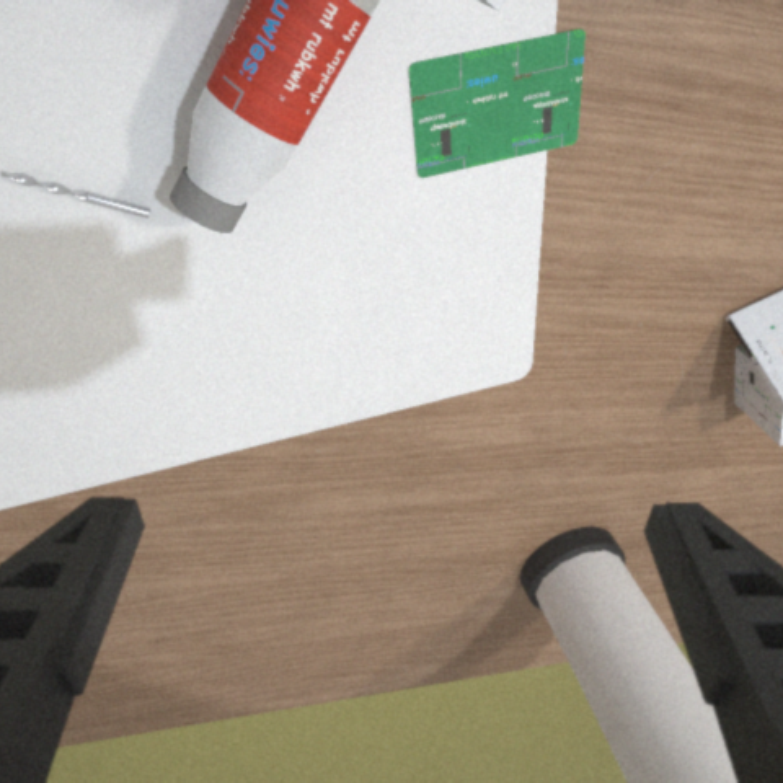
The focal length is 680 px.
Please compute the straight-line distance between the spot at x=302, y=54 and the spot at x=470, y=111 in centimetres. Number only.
10.2
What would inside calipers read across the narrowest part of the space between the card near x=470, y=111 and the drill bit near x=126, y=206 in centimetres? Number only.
12.7
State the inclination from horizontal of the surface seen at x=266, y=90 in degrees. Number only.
14
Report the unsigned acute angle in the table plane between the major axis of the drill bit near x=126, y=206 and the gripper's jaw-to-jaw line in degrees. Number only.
24
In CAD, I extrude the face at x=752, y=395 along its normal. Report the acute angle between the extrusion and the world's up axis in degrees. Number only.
90
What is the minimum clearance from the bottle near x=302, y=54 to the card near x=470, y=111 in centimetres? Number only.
3.7
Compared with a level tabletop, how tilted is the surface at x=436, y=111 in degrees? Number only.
0
